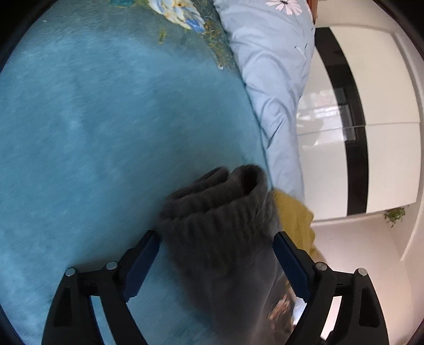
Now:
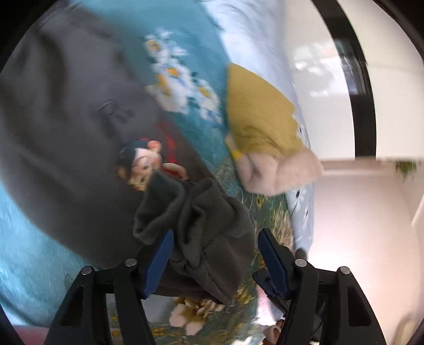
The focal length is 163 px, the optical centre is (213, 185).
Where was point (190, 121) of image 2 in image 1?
hidden
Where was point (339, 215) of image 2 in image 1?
hidden
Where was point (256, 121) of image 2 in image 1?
hidden
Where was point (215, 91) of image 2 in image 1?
hidden
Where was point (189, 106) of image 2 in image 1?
hidden
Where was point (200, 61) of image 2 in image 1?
hidden
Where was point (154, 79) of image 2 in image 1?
hidden
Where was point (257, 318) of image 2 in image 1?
out of view
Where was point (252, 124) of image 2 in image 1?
hidden
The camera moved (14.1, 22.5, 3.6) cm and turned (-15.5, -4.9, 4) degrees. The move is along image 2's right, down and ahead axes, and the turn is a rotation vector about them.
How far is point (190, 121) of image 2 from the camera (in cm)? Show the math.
Match in image 1: hidden, so can't triangulate
Estimated depth: about 25.1 cm
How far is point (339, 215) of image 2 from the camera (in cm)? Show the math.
Match in image 1: hidden, so can't triangulate
Estimated depth: about 180.0 cm
